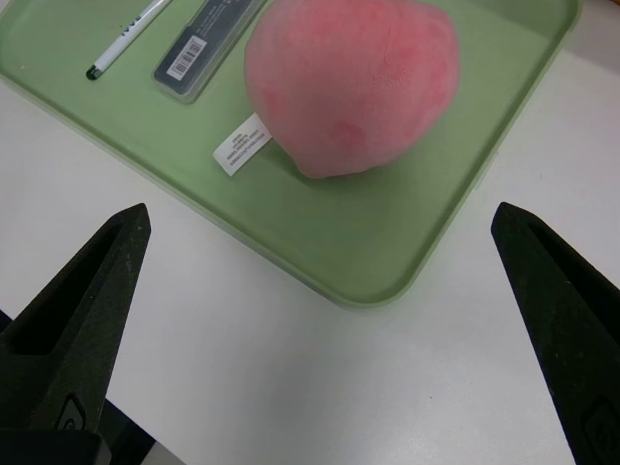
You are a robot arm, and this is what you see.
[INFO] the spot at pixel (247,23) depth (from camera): 13.0 in.
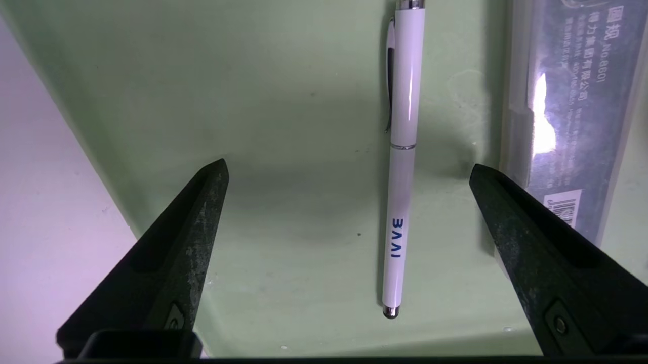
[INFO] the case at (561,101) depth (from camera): 4.0 in.
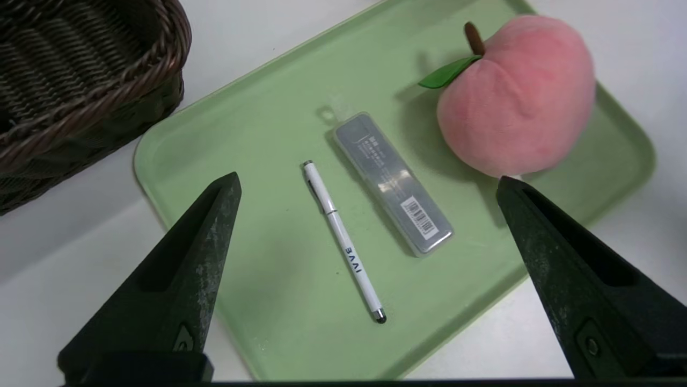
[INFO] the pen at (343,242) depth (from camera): 10.6 in.
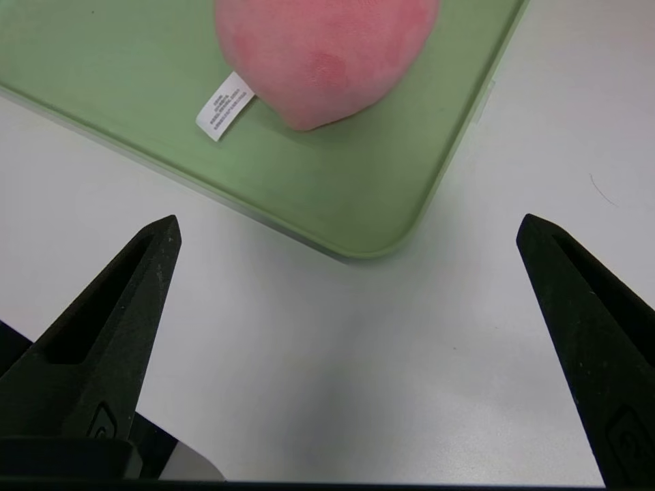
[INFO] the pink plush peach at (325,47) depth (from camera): 8.7 in.
